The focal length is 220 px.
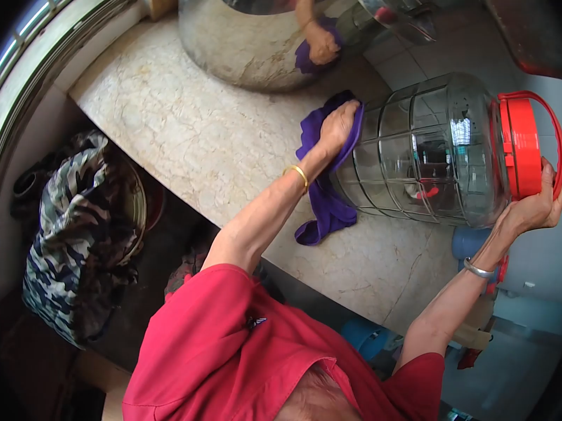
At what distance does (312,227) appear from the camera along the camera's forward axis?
42.9cm

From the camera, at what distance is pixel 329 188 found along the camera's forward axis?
430 mm

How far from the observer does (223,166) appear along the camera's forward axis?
14.78 inches

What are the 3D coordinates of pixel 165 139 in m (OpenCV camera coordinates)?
(-0.205, -0.125, 0.330)

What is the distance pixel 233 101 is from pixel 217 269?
306 millimetres

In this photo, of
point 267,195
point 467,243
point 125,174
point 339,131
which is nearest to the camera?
point 267,195

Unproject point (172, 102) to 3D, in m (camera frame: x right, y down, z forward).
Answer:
(-0.201, -0.197, 0.326)

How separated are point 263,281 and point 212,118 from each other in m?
0.330

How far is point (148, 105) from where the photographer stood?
1.014ft

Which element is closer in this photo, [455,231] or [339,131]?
[339,131]

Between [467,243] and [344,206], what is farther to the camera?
[467,243]

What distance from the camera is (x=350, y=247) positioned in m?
0.497

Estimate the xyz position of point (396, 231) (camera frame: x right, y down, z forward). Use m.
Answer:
(0.329, 0.058, 0.558)

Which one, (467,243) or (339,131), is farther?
(467,243)

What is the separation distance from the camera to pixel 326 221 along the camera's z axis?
1.434 feet

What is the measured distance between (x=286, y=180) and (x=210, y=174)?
0.471ft

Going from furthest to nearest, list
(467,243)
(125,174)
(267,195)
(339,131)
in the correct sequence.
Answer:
(467,243) → (125,174) → (339,131) → (267,195)

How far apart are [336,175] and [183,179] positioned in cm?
28.6

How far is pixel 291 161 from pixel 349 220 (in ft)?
0.580

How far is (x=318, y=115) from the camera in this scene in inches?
15.76

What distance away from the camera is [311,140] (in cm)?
38.4

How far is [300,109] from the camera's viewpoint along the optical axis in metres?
0.420

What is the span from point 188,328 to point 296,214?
32.0 cm
